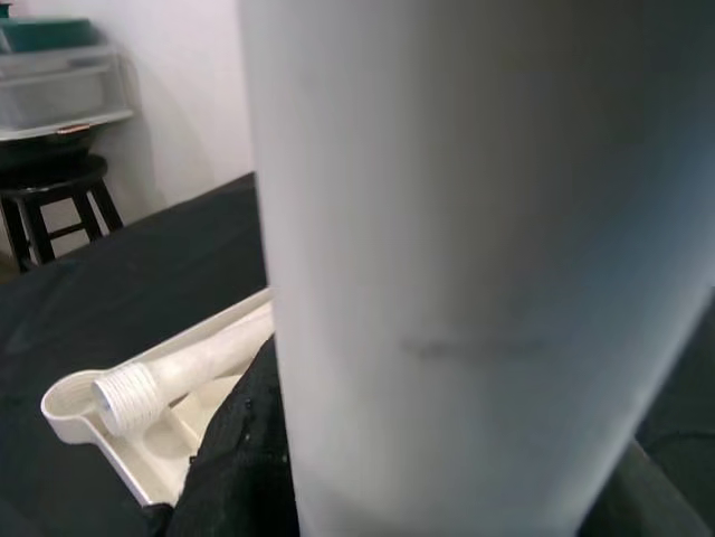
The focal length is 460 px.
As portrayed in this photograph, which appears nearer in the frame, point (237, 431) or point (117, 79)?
point (237, 431)

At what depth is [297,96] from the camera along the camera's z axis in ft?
0.170

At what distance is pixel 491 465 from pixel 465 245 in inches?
1.29

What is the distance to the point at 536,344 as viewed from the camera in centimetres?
5.5

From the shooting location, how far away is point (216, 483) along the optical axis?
62mm

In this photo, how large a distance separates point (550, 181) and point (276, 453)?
2.12 inches

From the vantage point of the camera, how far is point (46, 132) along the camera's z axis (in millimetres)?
913

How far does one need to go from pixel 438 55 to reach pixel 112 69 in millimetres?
1187

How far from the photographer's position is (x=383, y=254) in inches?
2.11

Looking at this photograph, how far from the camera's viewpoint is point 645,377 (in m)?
0.063

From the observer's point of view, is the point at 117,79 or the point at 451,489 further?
the point at 117,79

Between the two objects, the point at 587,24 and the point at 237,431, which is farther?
the point at 237,431

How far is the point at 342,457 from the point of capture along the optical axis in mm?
66

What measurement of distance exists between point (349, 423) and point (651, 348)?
0.141 feet

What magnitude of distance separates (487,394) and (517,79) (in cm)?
3.7

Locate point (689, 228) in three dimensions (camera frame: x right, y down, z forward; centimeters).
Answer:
(3.9, -0.5, 5.3)

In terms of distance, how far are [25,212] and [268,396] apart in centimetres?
118.3

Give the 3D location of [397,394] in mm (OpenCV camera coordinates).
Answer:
(5, 17, 60)

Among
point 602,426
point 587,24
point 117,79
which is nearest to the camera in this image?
point 587,24

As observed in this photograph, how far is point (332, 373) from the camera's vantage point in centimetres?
6.3

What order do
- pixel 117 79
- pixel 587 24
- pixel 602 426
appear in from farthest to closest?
pixel 117 79 → pixel 602 426 → pixel 587 24

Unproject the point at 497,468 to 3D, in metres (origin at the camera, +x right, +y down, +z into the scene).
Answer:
(0.019, 0.028, 0.063)

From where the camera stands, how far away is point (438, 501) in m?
0.066
